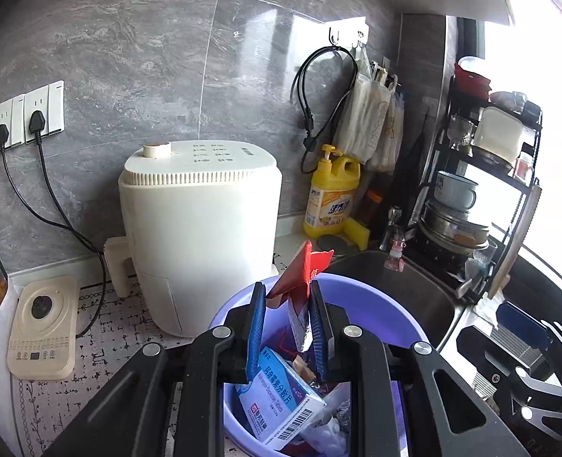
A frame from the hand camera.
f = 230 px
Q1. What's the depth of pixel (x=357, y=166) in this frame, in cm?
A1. 58.2 centimeters

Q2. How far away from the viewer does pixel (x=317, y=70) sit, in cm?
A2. 44.9 centimeters

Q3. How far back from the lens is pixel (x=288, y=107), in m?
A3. 0.465 meters

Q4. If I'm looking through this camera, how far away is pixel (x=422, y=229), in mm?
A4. 574 millimeters

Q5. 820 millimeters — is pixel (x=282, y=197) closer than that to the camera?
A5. yes

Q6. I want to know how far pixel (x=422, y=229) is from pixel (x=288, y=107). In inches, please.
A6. 19.0 inches

